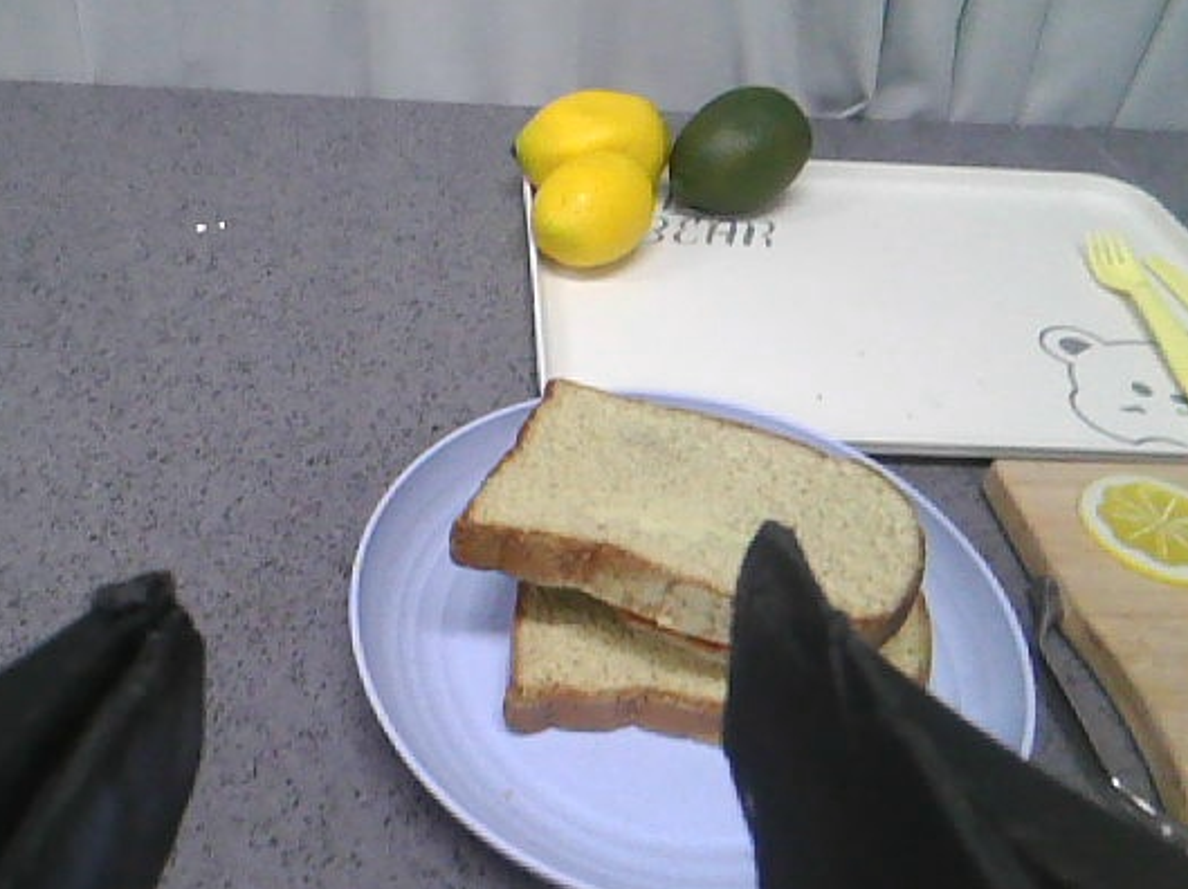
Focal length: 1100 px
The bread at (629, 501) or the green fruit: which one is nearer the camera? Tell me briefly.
the bread
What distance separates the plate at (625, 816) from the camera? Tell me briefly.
Looks like 34.5 centimeters.
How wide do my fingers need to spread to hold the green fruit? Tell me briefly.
Roughly 7.9 centimeters.
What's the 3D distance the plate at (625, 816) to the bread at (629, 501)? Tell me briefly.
About 9.9 centimeters.
